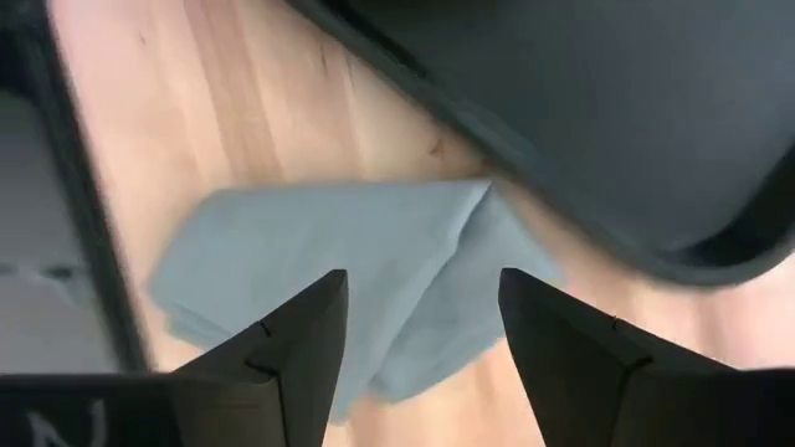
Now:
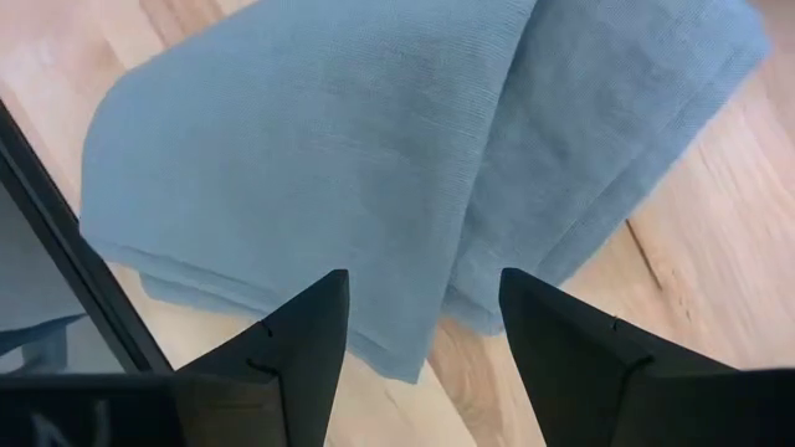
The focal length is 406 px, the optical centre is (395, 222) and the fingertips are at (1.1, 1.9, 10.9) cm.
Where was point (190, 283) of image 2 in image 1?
[203, 332]
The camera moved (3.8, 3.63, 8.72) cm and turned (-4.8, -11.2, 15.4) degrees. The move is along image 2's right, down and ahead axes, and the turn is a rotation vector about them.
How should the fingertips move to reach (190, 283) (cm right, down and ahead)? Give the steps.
Same point in image 1: (203, 332)
Lens distortion: small
Corrected for the turn = (203, 332) rotated by (4.8, 11.2, -15.4) degrees = (323, 324)
Parallax in x = 323 − 190 = 133 px
Pixels from centre = 323 − 395 = -72 px
Depth = (focal length × move right − pixels from centre × move ahead) / parallax = (406 × 3.8 − (-72) × 8.72) / 133 = (1542.8 − (-627.84)) / 133 = 2170.64 / 133 = 16.3 cm
Right of the camera = (x − centre x) × depth / focal length = (190 − 395) × 16.3 / 406 = -8.2 cm
Down from the camera = (y − centre y) × depth / focal length = (283 − 222) × 16.3 / 406 = 2.4 cm
Offset = (right, down, depth) − fingertips = (-8.2, 2.4, 16.3) − (1.1, 1.9, 10.9) = (-9.3, 0.5, 5.4) cm
Between the fingers? no
